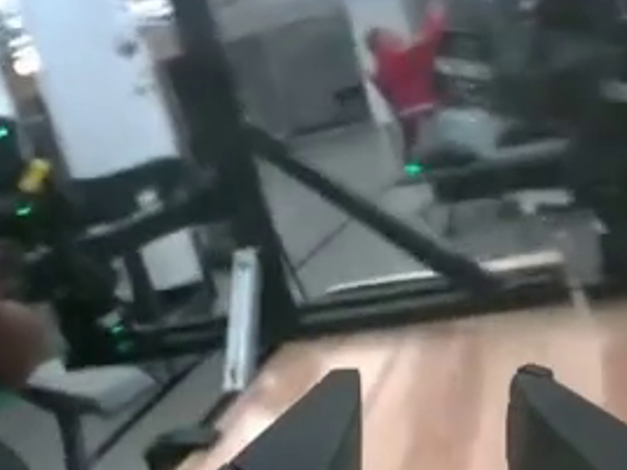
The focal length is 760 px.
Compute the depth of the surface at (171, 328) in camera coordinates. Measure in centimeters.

89.3cm.

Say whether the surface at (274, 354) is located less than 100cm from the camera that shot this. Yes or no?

Yes.

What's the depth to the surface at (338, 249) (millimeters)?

824mm.

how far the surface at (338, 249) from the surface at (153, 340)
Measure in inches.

9.6in.

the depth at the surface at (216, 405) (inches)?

27.1in.

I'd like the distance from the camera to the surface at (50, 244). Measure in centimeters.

82.2cm.

